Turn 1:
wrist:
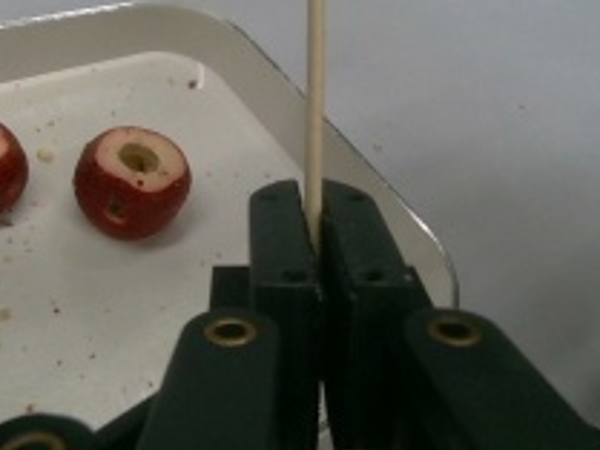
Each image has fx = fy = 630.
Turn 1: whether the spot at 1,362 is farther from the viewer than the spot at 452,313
yes
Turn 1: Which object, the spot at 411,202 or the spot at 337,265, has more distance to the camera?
the spot at 411,202
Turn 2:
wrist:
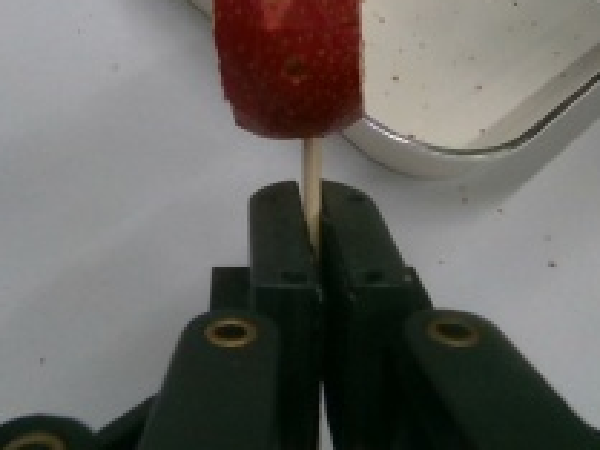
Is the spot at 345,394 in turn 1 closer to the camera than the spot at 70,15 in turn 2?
yes
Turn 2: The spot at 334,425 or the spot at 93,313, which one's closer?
the spot at 334,425
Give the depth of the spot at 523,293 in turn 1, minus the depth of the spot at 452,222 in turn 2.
53 mm
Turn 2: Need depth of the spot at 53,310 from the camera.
131 mm
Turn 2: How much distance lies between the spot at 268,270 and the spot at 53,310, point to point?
73 mm
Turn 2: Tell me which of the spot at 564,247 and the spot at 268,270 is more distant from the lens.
the spot at 564,247
